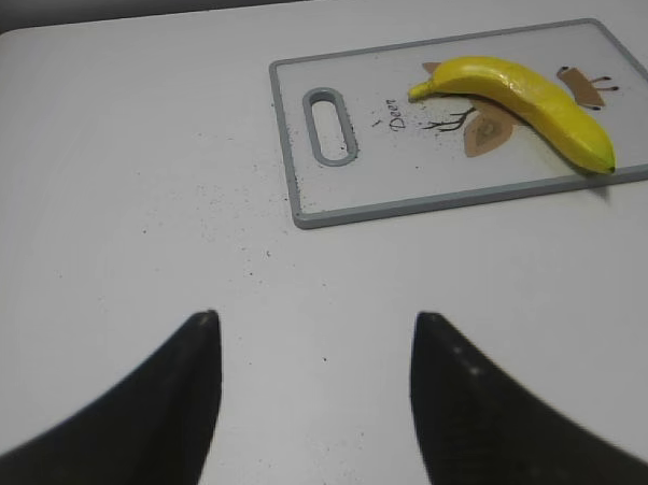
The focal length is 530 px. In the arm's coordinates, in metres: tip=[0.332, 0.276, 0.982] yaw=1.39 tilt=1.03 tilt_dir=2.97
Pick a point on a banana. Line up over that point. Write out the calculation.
Banana: pixel (505, 82)
Going straight down, the gripper lands: below the image
Error right in the image ≈ 0.169 m
Error up in the image ≈ 0.337 m
Image right, in the arm's axes = (cos(yaw), sin(yaw)) = (cos(1.39), sin(1.39)) = (0.180, 0.984)
Image up, in the arm's axes = (-sin(yaw), cos(yaw)) = (-0.984, 0.180)
Move = error right · image right + error up · image up = 0.169 · (0.180, 0.984) + 0.337 · (-0.984, 0.180) = (-0.301, 0.227) m
Target = tip + move = (0.332, 0.276) + (-0.301, 0.227) = (0.031, 0.503) m
Distance to move = √((-0.301)² + 0.227²) = 0.377 m
Lined up before the move (within 0.02 m)? 0.377 ≥ 0.02, so no
